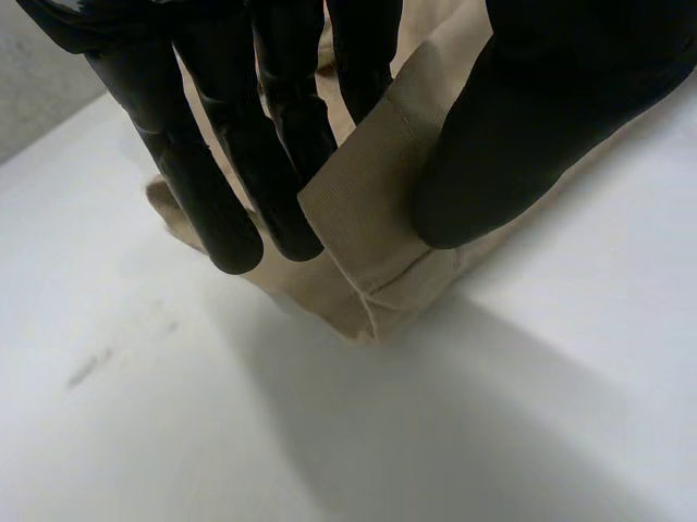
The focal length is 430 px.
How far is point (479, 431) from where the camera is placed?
0.131 metres

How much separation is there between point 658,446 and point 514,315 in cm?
5.4

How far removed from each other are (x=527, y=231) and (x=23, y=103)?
718mm

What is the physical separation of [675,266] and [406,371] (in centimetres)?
9.9

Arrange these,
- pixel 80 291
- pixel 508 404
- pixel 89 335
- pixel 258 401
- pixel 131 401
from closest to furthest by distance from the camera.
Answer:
pixel 508 404 → pixel 258 401 → pixel 131 401 → pixel 89 335 → pixel 80 291

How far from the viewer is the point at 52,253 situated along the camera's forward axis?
1.068 feet

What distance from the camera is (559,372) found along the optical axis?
0.442 ft

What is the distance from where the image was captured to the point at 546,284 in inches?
6.10

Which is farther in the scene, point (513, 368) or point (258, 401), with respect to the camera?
point (258, 401)

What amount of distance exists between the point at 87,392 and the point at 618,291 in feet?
0.764

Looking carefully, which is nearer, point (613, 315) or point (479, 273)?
point (613, 315)

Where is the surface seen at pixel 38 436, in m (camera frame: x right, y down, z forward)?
(-0.145, 0.081, 0.198)

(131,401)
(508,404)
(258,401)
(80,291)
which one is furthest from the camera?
(80,291)

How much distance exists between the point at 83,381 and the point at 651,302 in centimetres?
24.8

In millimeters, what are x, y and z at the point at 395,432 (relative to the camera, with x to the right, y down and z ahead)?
(15, 55, 140)

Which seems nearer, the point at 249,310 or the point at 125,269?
the point at 249,310

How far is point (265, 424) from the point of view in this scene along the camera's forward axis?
15.8cm

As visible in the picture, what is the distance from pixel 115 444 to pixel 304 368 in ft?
0.290

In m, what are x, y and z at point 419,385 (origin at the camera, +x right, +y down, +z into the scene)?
(0.024, 0.042, 0.147)

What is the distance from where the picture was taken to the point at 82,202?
0.373 metres

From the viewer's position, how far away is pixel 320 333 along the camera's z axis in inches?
6.87

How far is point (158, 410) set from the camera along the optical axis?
18.1cm

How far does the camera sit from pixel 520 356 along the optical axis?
5.58 inches
